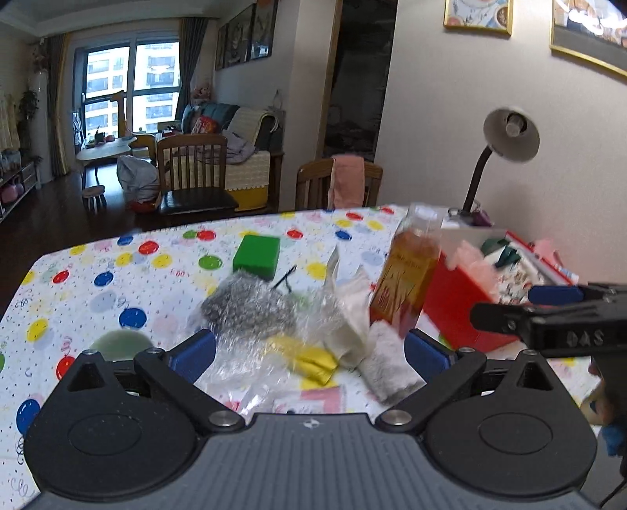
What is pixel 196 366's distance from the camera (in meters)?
0.110

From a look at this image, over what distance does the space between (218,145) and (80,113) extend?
376.4cm

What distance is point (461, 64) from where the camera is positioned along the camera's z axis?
31.20 inches

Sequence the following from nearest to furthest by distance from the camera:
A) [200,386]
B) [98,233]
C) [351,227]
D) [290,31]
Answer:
[200,386] < [351,227] < [290,31] < [98,233]

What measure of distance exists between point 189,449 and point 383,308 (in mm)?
353

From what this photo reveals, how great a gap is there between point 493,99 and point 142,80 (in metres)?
4.808

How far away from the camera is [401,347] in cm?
32.7

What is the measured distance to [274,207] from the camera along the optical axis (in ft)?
7.292

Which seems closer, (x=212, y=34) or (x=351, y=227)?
(x=351, y=227)

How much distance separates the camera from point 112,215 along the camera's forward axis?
2.265m

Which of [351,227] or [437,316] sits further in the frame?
[351,227]

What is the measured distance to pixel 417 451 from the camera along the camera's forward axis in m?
0.048

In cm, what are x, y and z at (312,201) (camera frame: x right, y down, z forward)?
(0.5, -26.7, 130.9)

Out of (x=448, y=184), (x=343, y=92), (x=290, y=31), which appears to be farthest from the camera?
(x=343, y=92)

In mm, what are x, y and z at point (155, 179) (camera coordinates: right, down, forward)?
(-1291, -679, 2137)

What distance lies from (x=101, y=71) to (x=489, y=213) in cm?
522.2

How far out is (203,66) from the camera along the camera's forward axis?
3663 mm

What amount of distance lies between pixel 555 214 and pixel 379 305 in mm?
744

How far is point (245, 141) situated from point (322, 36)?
1026 millimetres

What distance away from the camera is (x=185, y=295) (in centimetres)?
42.5

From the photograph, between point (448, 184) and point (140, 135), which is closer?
point (448, 184)

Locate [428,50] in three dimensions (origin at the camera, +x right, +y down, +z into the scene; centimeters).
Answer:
(47.5, -85.0, 89.0)

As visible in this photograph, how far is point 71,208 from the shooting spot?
7.562 ft
